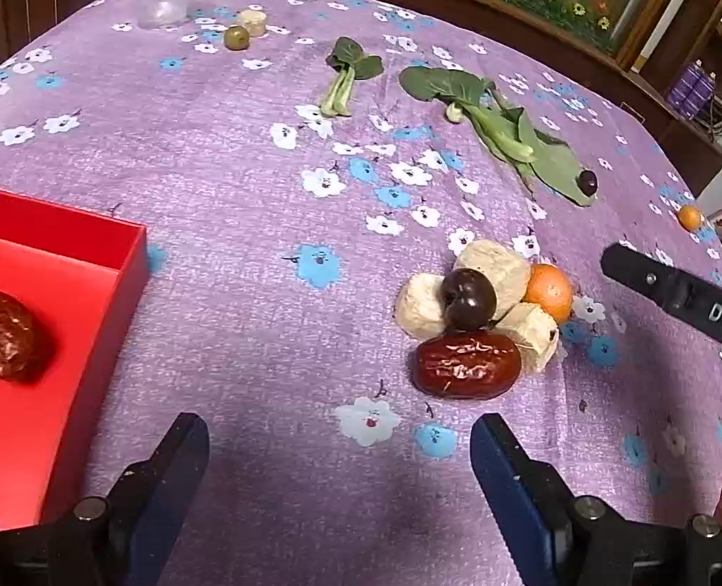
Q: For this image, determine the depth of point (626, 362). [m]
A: 0.248
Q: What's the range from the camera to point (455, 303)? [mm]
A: 189
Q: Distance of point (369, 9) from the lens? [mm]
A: 502
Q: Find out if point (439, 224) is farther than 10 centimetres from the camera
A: Yep
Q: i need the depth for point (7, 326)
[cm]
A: 12.1
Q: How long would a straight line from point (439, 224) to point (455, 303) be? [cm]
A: 8.9
